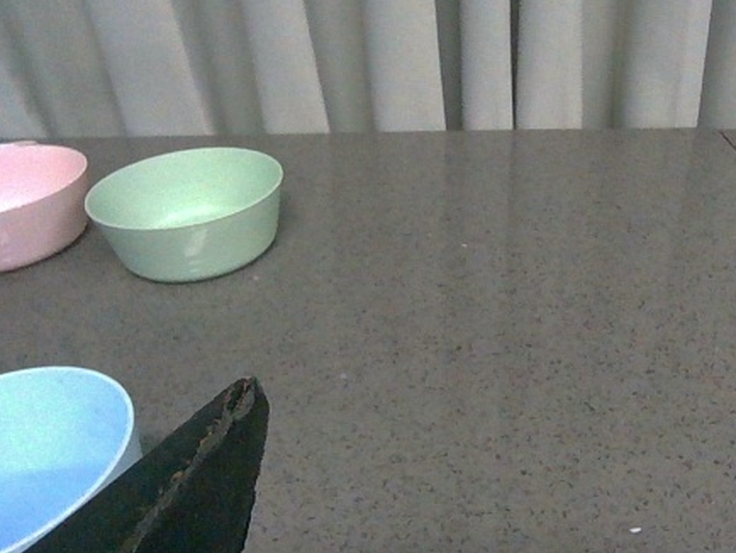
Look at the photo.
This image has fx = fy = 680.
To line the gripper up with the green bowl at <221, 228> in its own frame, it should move 15.0 centimeters left and 11.8 centimeters down.
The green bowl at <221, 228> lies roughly 32.5 centimeters from the fingertips.
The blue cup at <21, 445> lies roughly 20.4 centimeters from the fingertips.
